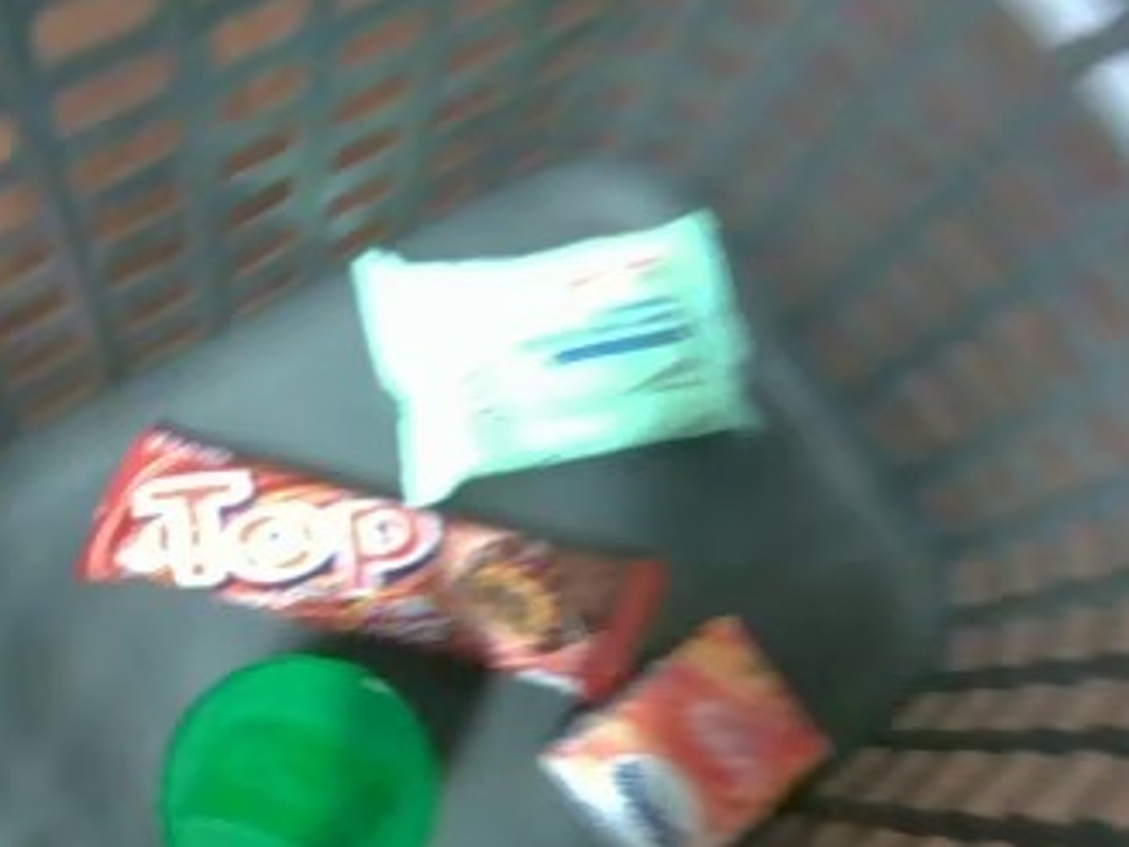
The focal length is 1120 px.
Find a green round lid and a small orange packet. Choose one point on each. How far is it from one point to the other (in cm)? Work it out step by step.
Green round lid: at (301, 762), depth ~ 26.6 cm
Small orange packet: at (683, 759), depth ~ 33.9 cm
Offset in the image plane ~ 10.6 cm
Depth offset = 33.9 - 26.6 = 7.3 cm
Total distance = sqrt(offset in the image plane**2 + depth offset**2) = sqrt(10.6**2 + 7.3**2) = 12.9 cm
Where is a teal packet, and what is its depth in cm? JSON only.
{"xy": [562, 352], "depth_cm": 37.9}
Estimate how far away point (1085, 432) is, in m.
0.329
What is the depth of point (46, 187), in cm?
25.1
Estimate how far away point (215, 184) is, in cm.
28.7
